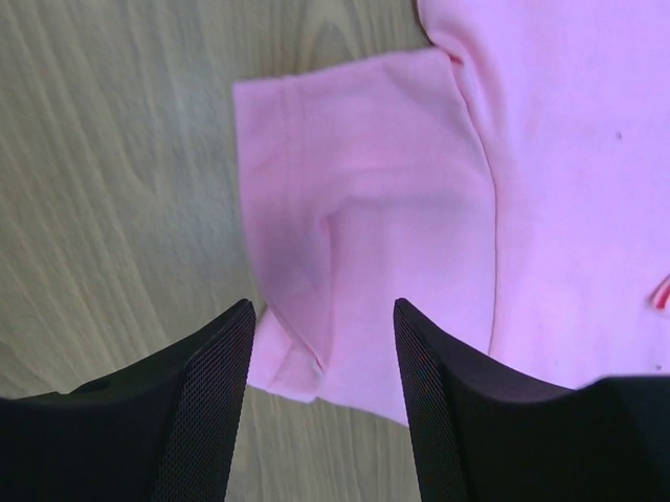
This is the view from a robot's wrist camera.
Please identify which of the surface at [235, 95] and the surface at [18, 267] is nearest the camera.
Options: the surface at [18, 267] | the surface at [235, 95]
the surface at [235, 95]
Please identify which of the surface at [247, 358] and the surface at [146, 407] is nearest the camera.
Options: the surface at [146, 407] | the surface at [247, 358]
the surface at [146, 407]
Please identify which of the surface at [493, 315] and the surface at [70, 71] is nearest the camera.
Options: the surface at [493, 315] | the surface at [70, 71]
the surface at [70, 71]
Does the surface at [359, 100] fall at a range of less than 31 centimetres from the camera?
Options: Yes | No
Yes
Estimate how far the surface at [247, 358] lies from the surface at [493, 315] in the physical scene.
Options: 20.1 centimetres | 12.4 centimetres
12.4 centimetres
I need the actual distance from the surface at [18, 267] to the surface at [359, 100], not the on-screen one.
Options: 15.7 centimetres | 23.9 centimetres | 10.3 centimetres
15.7 centimetres
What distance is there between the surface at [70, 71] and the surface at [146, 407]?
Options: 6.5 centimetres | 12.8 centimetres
12.8 centimetres
